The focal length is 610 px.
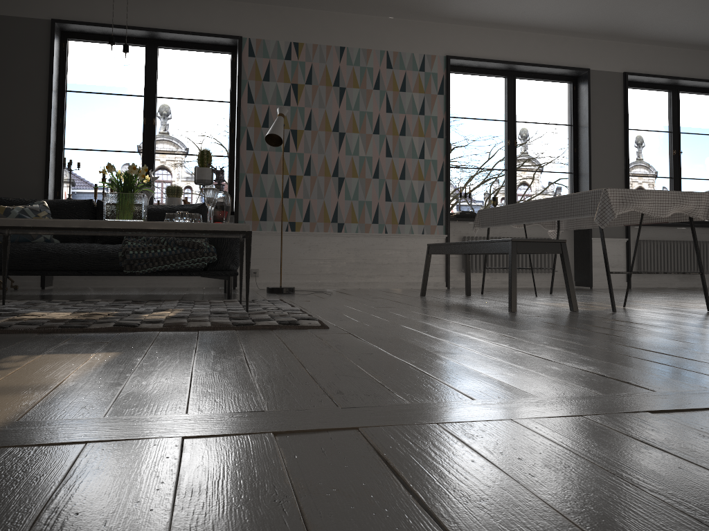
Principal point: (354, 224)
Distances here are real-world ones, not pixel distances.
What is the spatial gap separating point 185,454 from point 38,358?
1.15 m

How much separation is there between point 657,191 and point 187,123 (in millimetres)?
35019

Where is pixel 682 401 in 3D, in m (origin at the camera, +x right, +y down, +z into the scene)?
(0.74, 0.40, 1.39)

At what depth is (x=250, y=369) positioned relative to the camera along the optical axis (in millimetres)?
1744

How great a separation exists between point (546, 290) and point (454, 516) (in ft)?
20.1

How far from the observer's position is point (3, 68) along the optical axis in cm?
586

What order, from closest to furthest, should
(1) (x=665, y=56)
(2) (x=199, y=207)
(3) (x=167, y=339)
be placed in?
1. (3) (x=167, y=339)
2. (2) (x=199, y=207)
3. (1) (x=665, y=56)

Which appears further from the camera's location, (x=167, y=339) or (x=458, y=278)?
(x=458, y=278)

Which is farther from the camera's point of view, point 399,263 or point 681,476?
point 399,263

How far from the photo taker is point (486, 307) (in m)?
4.14

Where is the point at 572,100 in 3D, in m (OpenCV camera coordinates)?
(2.67, -1.51, 7.50)

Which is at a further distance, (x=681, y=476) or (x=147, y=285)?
(x=147, y=285)

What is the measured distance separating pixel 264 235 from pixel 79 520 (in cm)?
565

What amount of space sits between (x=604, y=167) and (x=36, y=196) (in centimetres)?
622

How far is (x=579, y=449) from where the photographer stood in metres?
1.04

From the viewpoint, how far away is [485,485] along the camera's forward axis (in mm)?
861

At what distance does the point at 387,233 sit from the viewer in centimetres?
666

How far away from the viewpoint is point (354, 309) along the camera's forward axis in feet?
12.7

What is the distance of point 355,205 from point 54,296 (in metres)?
3.08

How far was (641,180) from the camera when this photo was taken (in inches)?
1710

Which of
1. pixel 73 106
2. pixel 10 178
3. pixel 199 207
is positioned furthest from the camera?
pixel 73 106

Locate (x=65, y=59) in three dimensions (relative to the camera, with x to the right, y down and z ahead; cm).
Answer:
(-291, -165, 617)

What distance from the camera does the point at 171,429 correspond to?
3.69ft
